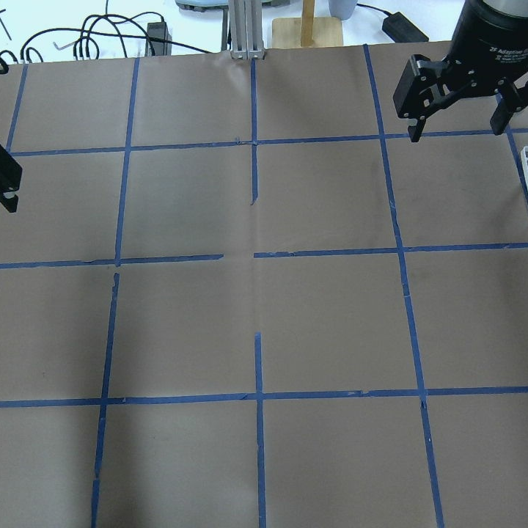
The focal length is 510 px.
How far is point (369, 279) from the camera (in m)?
0.860
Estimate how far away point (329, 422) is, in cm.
76.5
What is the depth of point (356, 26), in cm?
119.9
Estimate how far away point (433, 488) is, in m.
0.720
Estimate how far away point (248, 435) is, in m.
0.762
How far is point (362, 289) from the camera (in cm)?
85.0
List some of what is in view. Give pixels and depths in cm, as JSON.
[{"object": "black power adapter", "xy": [397, 26], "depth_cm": 116.3}, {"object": "wooden mug tree", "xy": [306, 30], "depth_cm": 114.4}, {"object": "blue cup on desk", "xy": [341, 9], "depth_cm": 117.8}]
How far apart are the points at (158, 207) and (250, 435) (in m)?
0.433
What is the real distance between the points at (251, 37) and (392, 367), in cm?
68.1
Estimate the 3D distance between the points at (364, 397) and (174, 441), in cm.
29.5
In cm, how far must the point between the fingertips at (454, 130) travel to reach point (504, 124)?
5.0
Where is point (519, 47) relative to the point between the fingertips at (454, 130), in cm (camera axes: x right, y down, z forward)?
-0.6, -3.1, -14.8
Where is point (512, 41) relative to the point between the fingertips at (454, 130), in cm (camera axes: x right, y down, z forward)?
-1.5, -3.3, -15.3
